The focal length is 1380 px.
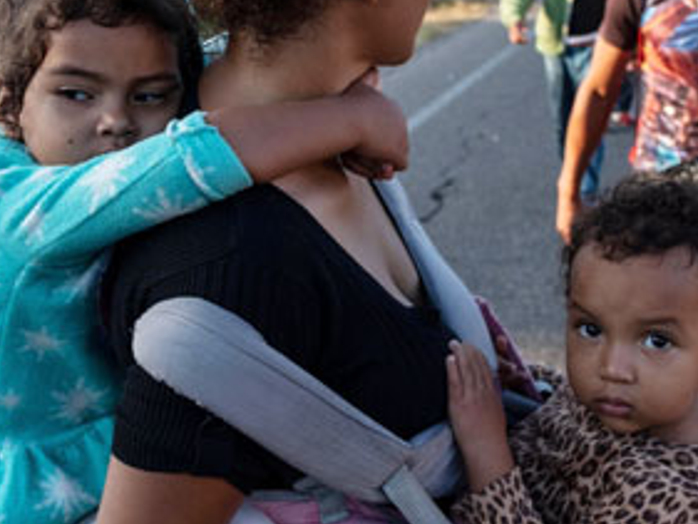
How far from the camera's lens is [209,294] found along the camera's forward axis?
1.32 meters

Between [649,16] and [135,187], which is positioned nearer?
[135,187]

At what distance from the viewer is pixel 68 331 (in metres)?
1.55

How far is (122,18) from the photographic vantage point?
171 cm

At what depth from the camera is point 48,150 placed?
172 centimetres

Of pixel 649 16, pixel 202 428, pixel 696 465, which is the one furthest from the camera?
pixel 649 16

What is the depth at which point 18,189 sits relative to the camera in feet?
4.98

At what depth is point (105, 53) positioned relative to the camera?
5.62 feet

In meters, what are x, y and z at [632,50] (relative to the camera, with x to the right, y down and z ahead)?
(0.91, -0.68, 4.42)

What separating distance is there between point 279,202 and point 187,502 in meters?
0.31

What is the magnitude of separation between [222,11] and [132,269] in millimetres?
292

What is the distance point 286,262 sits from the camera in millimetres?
1338

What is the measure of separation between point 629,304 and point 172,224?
0.61 m

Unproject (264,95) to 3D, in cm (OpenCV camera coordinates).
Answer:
(-9, -18, 148)

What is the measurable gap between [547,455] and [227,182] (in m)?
0.53

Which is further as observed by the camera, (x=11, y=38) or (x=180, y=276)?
(x=11, y=38)

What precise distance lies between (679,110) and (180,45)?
2.87m

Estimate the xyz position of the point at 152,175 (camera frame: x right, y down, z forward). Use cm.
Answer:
(-19, -8, 136)

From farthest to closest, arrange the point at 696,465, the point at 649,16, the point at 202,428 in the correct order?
the point at 649,16 > the point at 696,465 > the point at 202,428

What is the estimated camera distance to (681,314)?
5.56 feet

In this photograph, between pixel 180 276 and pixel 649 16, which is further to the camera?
pixel 649 16

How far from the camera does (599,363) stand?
1656 mm

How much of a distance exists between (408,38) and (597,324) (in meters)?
0.46
